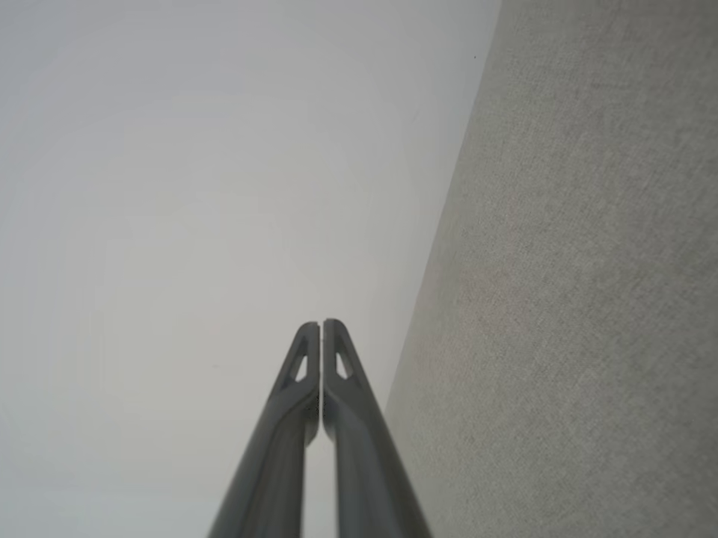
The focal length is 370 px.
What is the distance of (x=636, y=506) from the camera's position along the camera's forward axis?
0.158 meters

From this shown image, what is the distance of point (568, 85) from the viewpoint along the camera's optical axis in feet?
0.704

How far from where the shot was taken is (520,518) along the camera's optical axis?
22.3 centimetres

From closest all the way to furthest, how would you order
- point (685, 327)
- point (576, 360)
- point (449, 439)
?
point (685, 327) < point (576, 360) < point (449, 439)

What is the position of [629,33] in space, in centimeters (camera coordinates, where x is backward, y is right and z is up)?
(-17.6, 12.2, 10.7)

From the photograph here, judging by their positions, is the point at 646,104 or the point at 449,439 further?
the point at 449,439

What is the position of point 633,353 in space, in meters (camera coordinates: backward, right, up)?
(-0.164, 0.113, -0.035)

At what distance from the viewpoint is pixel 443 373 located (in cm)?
34.0

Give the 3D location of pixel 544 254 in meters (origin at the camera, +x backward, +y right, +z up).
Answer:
(-0.222, 0.104, 0.008)

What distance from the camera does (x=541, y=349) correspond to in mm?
218

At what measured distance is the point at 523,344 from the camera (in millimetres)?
233

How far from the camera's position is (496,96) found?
0.989ft

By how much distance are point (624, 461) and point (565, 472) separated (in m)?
0.038

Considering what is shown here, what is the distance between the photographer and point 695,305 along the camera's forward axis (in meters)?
0.142

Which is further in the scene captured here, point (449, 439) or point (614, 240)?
point (449, 439)

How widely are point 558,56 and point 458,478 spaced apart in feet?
0.987

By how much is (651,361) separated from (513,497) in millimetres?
127

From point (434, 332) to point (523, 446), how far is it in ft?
0.517

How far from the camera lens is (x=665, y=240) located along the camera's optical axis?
6.08 inches

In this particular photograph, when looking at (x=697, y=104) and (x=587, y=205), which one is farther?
(x=587, y=205)

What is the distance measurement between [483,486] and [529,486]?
0.171 feet

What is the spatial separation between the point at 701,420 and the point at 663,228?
2.79 inches

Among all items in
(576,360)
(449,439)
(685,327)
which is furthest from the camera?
(449,439)
